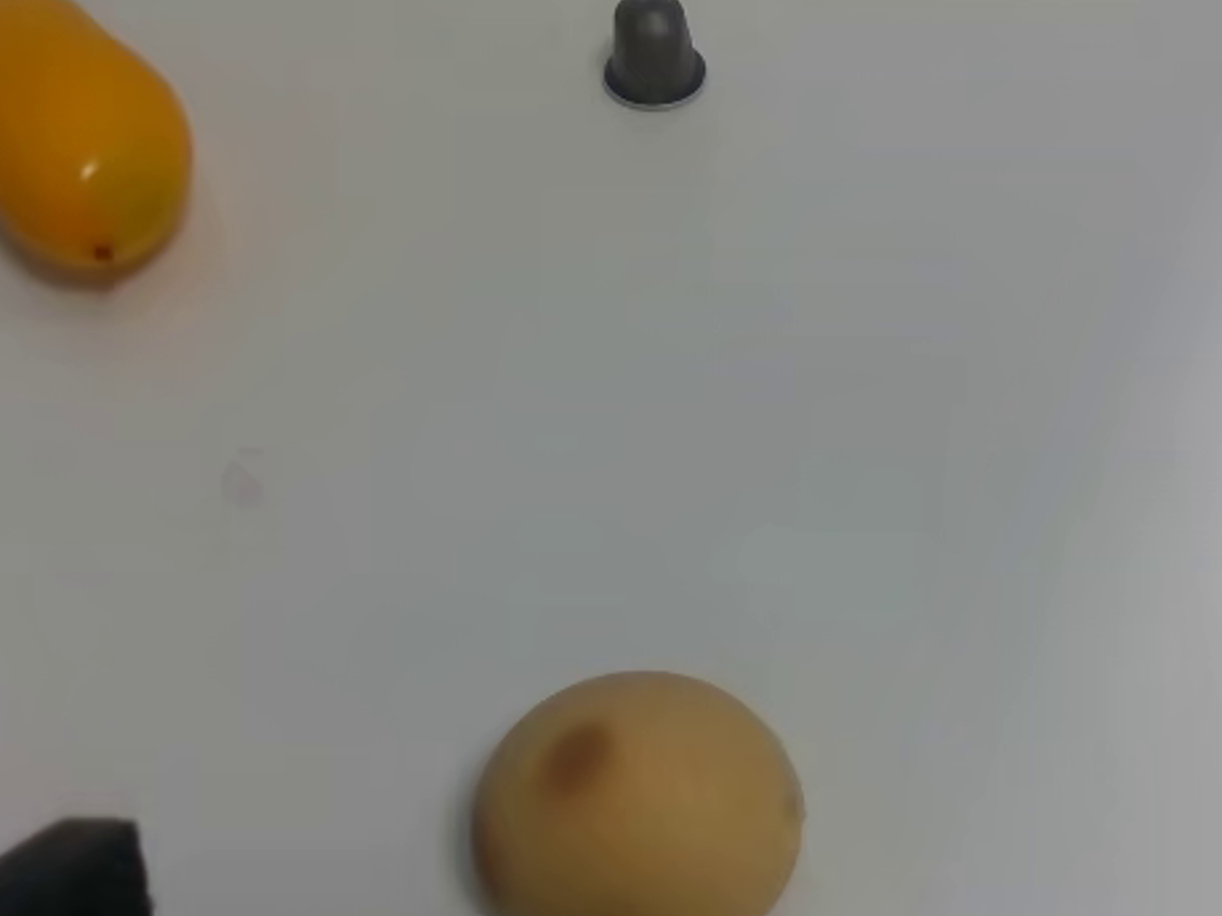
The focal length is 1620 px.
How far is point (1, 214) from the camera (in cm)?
47.5
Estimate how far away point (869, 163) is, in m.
0.542
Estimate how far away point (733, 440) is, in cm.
47.1
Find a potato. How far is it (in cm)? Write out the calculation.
Location: (640, 813)
Opposite edges: (472, 820), (802, 820)
Apparent size = 802 − 472 = 330 px
True size ≈ 7.5 cm
Distance from the camera = focal length × true size / apparent size = 1620 × 7.5 / 330 = 36.8 cm
